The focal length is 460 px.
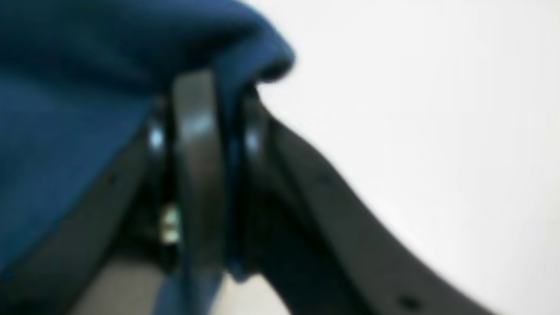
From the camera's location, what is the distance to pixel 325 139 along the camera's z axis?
0.181m

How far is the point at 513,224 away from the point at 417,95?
2.96 inches

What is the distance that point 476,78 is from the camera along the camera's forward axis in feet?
0.617

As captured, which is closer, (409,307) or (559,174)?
(409,307)

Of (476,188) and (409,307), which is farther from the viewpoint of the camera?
(476,188)

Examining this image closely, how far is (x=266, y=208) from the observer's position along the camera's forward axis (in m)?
0.085

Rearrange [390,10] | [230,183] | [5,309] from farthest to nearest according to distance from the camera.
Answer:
[390,10], [230,183], [5,309]

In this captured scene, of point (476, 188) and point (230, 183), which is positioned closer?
point (230, 183)

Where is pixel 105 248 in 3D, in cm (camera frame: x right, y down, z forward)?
(-2.6, 1.3, 6.5)

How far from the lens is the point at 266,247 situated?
89 mm

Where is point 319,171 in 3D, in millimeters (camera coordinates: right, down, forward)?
(7, 2, 83)

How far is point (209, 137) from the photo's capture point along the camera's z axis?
9.3 centimetres

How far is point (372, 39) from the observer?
17.4 cm

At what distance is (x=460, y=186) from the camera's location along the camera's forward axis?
20.0 centimetres

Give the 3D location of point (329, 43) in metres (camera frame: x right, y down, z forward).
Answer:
(0.017, -0.041, 0.171)

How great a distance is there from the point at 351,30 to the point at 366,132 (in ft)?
0.128

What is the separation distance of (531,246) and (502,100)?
7.0 cm

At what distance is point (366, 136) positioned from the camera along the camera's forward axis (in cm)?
18.5

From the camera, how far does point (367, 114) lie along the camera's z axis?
0.598 feet

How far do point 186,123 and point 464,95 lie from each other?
133 mm

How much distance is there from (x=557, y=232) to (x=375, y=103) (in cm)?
10.6

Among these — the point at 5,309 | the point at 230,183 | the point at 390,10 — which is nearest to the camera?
the point at 5,309
